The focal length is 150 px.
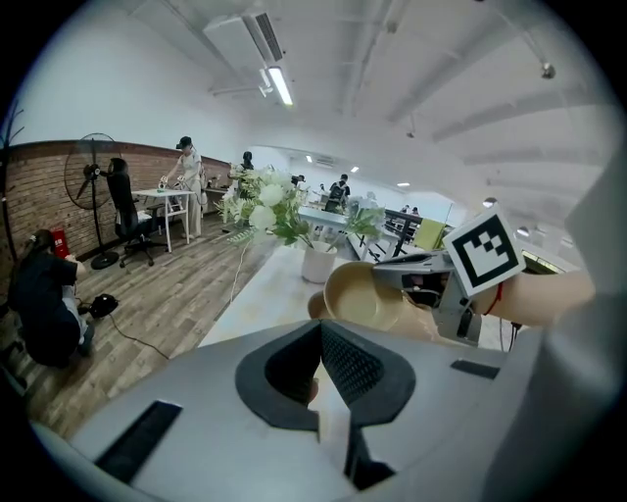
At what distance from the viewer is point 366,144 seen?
3.284 meters

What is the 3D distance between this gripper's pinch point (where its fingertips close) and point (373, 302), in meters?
0.143

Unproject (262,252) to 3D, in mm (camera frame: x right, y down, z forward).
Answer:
(-792, 34, 2093)

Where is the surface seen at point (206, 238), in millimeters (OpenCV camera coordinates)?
(-1753, -183, 2043)

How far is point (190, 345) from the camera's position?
2.205 ft

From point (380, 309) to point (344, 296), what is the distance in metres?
0.063

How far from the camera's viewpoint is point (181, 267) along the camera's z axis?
4.263 ft

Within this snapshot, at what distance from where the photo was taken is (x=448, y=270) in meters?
0.120

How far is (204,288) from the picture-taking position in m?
1.155

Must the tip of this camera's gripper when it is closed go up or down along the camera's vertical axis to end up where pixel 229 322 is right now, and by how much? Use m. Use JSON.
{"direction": "down", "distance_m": 0.065}

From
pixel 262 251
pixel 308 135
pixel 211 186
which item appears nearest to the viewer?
pixel 262 251

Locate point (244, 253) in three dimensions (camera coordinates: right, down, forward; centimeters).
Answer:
(-99.7, 4.6, 194.0)

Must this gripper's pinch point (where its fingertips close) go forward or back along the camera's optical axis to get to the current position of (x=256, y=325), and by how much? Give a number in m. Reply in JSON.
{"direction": "forward", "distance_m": 0.111}

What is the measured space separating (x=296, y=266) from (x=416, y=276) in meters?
0.332

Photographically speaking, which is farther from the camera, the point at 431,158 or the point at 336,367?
the point at 431,158

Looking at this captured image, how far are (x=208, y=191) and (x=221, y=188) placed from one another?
1.067 feet

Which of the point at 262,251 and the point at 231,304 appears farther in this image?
the point at 262,251

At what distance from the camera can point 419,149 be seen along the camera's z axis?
121.13 inches

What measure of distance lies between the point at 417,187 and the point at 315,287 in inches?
189.26

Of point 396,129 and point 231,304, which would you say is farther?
point 396,129

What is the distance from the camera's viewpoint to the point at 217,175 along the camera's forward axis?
2846 mm

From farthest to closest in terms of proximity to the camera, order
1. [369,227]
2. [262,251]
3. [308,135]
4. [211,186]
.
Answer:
[308,135], [211,186], [262,251], [369,227]

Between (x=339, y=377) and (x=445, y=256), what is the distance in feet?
0.546

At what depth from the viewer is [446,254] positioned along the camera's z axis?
141 millimetres

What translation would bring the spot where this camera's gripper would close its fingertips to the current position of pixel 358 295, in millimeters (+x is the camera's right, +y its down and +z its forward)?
(59, 19, 115)

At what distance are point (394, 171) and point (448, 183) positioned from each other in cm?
182.1

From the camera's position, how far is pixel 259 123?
3.145 m
